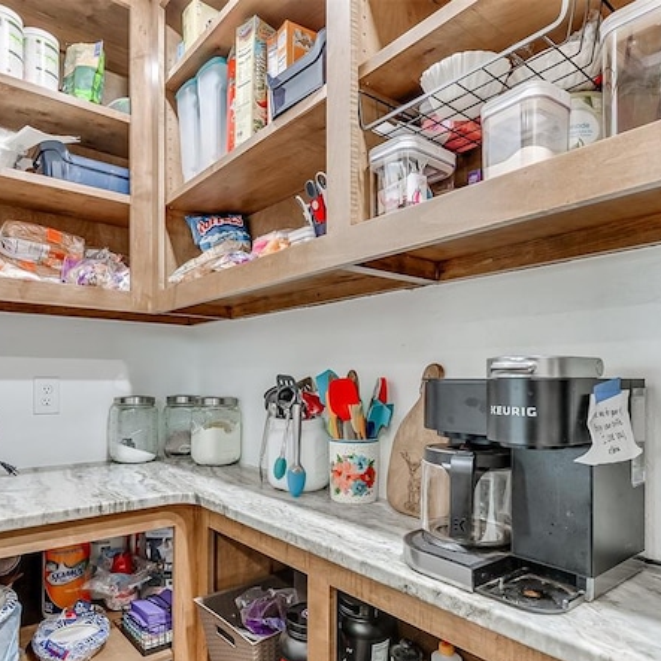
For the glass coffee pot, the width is 15.2 centimeters.
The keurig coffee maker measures 30.1 centimeters across.
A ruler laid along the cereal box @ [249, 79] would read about 27.6 centimeters.
